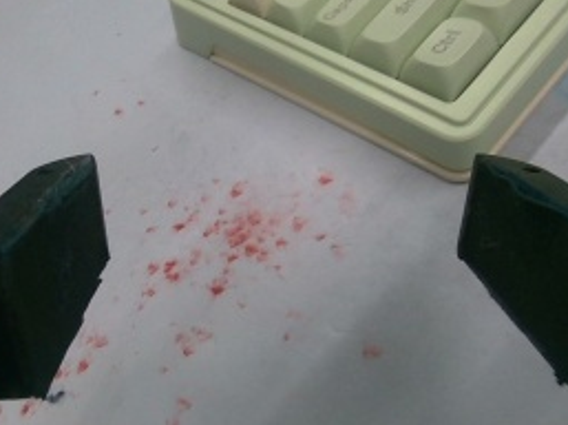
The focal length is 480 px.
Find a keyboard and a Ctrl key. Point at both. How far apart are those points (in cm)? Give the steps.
Keyboard: at (418, 43), depth: about 13.9 cm
Ctrl key: at (451, 56), depth: about 12.8 cm
Gap in the image plane: about 0.9 cm
Depth gap = 13.9 - 12.8 = 1.1 cm
Total distance = sqrt(gap in the image plane^2 + depth gap^2) = sqrt(0.9^2 + 1.1^2) = 1.4 cm
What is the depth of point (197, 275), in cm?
16.1
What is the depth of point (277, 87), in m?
0.184
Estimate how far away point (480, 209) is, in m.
0.094
